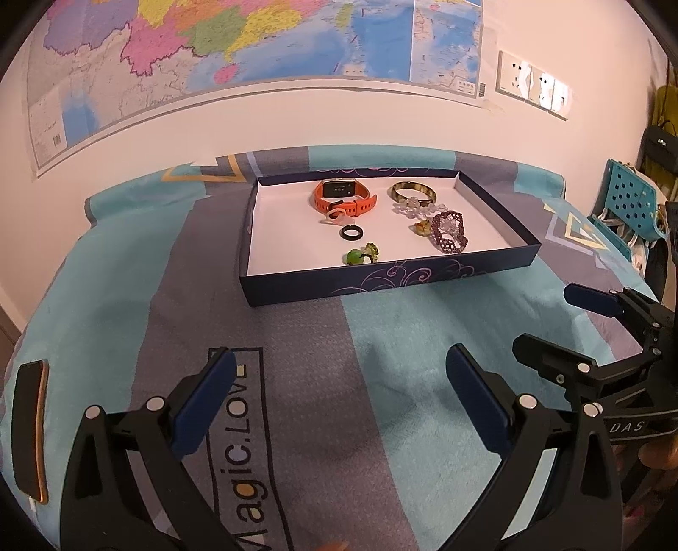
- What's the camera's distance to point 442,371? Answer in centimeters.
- 15.8 centimeters.
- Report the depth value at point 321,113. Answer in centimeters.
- 33.8 centimeters.
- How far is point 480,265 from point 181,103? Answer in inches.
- 17.7 inches.
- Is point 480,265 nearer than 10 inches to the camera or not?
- Yes.
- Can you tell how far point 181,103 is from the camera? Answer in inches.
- 10.8 inches.
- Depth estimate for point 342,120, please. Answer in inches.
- 13.8 inches.
